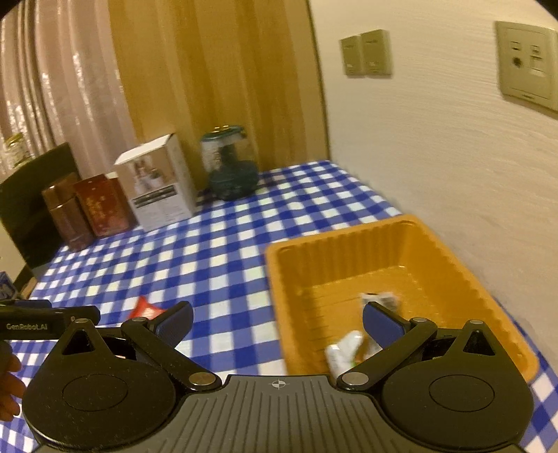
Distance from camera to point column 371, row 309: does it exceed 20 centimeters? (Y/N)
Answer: N.
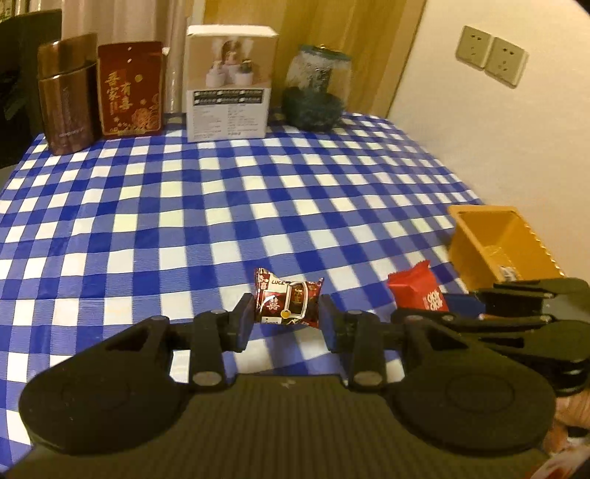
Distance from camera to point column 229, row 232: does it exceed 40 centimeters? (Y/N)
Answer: N.
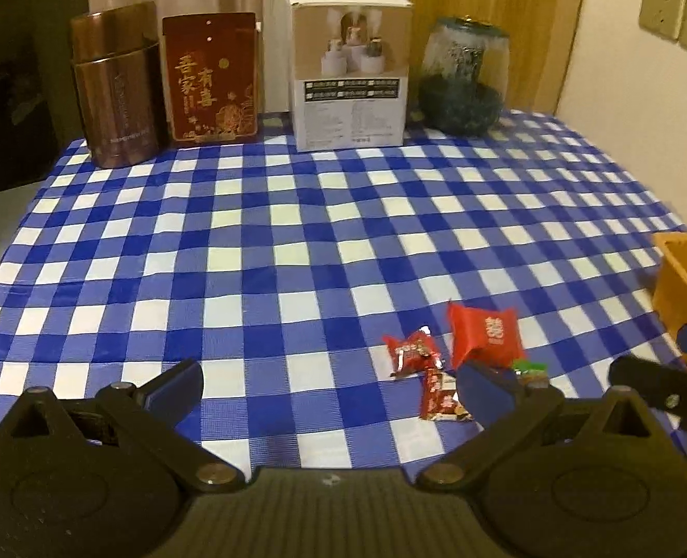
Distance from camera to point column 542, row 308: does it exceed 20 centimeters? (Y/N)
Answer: Y.
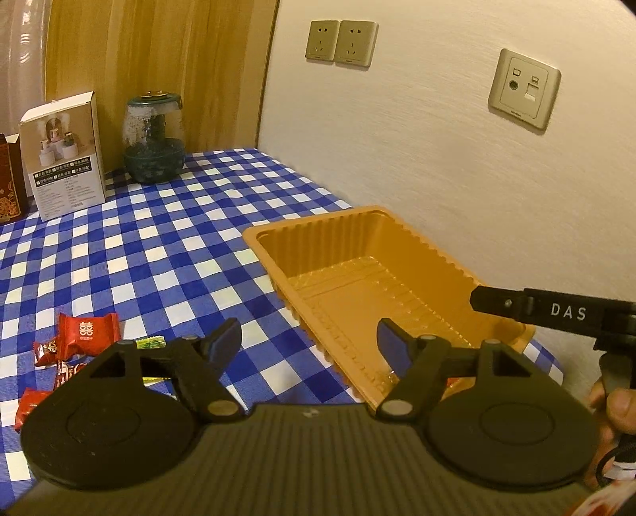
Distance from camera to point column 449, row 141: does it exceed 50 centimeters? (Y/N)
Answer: N.
